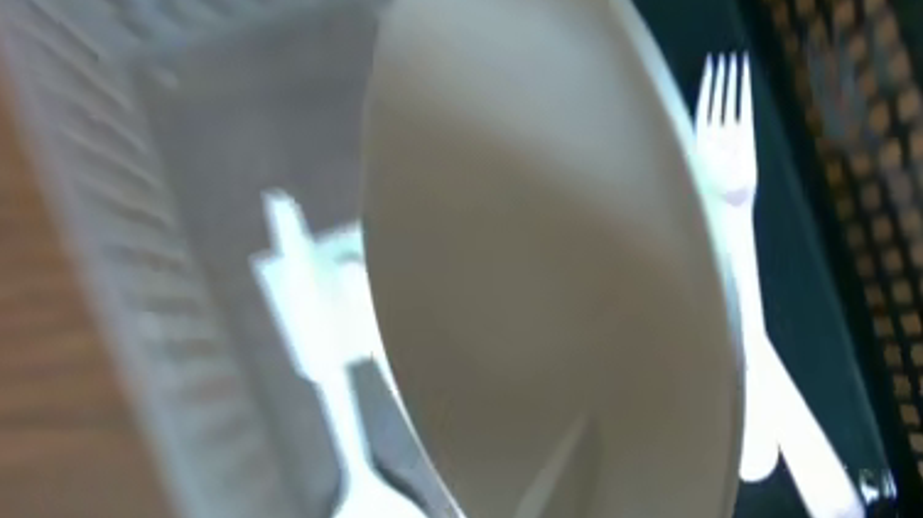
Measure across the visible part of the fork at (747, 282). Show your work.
Real size ≈ 16.5 cm
Opposite edges: (699, 95), (805, 506)
Size in the image = √((805 − 699)² + (506 − 95)²) = 424 px
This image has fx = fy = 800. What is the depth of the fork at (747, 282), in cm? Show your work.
Depth = focal length × real size / size in the image = 800 × 16.5 / 424 = 31.1 cm
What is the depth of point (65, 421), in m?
0.269
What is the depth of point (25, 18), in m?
0.191
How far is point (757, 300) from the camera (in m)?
0.308
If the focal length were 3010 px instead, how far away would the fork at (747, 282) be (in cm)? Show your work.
Depth = focal length × real size / size in the image = 3010 × 16.5 / 424 = 117.1 cm
